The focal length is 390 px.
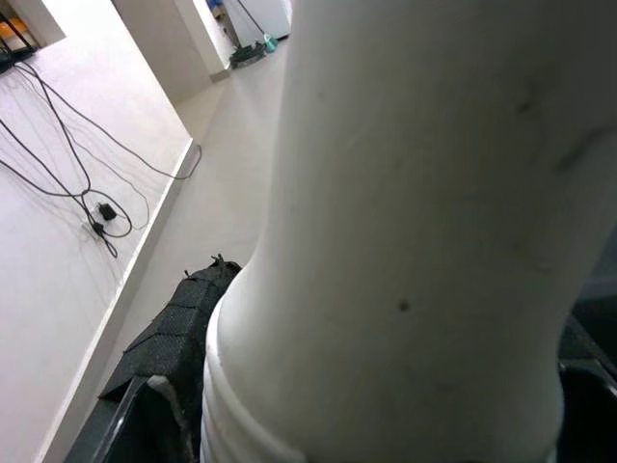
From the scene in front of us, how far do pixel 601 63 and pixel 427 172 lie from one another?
0.031 meters

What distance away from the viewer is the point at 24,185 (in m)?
1.101

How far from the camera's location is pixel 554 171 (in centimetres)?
6.4

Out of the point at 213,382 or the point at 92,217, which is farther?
the point at 92,217

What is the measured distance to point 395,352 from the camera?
6.1 centimetres

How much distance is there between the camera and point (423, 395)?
0.061m

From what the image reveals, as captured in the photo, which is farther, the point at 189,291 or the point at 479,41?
the point at 189,291

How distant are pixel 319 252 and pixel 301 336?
0.014 m

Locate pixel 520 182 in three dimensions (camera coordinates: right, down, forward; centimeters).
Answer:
(3.4, -0.8, 6.3)

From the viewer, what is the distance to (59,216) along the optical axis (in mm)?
1194

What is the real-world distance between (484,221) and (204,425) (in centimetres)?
5.7

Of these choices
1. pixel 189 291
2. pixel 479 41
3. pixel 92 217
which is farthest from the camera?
pixel 92 217

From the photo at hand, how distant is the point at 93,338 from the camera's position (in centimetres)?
121.5

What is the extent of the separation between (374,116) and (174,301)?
0.172 feet

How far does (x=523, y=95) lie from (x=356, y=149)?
0.090 feet

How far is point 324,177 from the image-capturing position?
0.065 metres

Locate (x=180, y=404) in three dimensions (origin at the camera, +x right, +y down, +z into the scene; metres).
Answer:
(-0.022, 0.029, 0.065)

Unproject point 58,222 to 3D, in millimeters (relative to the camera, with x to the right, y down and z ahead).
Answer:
(-779, -34, 1186)

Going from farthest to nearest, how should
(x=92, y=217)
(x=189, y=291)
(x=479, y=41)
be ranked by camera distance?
1. (x=92, y=217)
2. (x=189, y=291)
3. (x=479, y=41)

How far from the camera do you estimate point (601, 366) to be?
0.209 ft

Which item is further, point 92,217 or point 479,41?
point 92,217

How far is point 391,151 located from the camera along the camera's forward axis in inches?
2.47

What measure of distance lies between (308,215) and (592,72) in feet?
0.165
